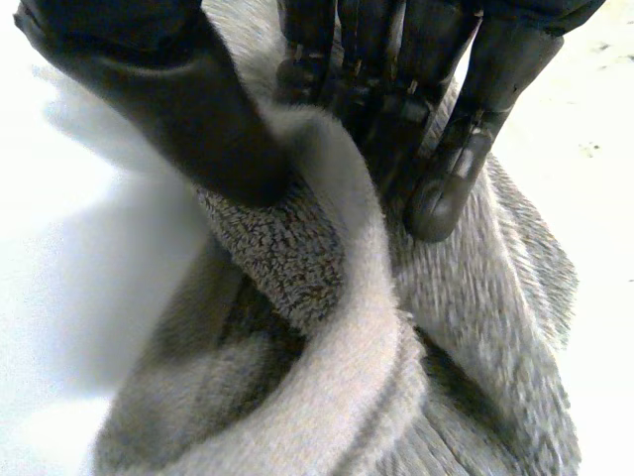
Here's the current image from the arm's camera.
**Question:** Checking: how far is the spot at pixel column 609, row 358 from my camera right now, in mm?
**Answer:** 384 mm.

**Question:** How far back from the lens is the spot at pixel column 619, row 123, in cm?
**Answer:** I'd estimate 53.3 cm.

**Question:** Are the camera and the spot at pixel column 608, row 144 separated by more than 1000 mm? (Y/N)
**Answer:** N.

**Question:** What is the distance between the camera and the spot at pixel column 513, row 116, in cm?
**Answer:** Approximately 61.7 cm.

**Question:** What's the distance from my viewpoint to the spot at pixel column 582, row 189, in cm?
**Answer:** Around 57.0 cm.

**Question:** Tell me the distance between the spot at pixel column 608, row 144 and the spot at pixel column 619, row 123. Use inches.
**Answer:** ~1.1 in

